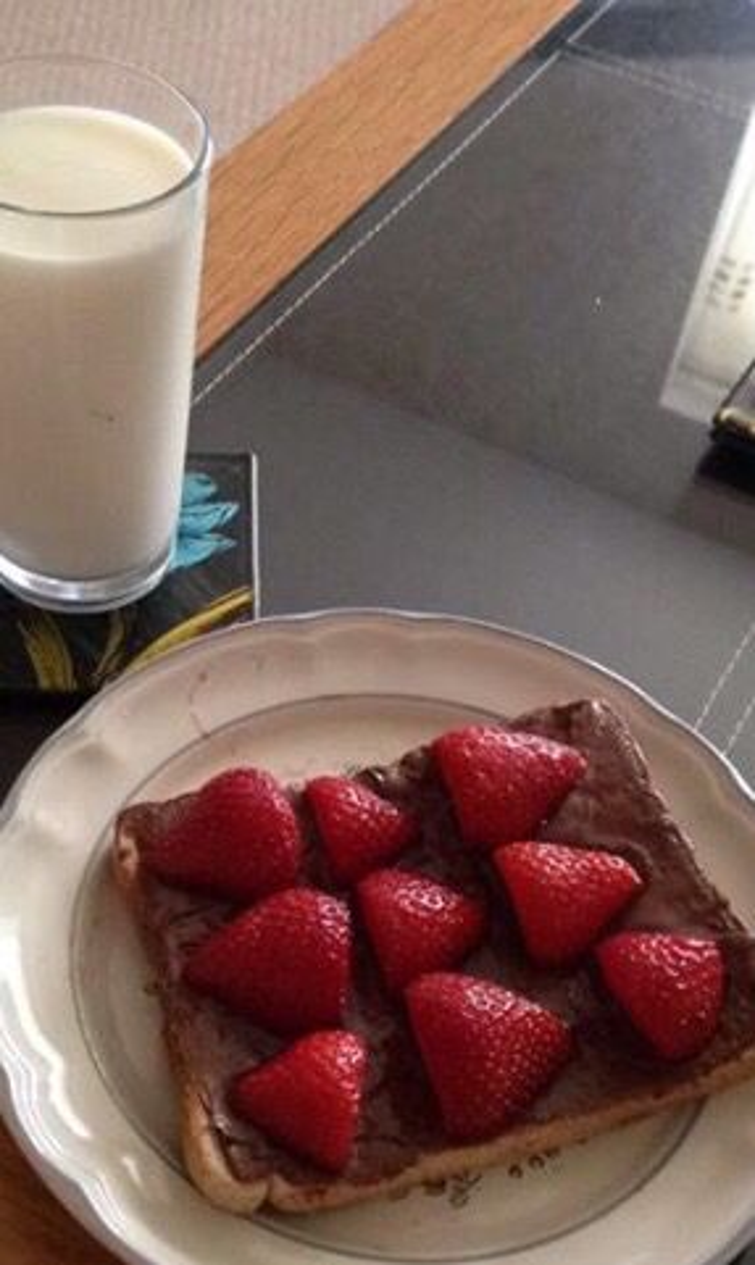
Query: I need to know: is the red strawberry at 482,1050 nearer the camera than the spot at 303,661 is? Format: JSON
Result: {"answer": true}
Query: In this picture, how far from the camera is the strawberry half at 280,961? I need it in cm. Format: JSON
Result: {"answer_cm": 65.8}
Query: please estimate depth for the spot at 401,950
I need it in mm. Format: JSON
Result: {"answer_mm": 668}
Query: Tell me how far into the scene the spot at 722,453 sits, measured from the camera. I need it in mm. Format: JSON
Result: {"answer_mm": 854}
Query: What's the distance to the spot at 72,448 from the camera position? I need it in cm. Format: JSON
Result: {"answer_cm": 74.4}
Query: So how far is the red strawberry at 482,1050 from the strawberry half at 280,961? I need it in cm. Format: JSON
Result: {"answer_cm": 5.2}
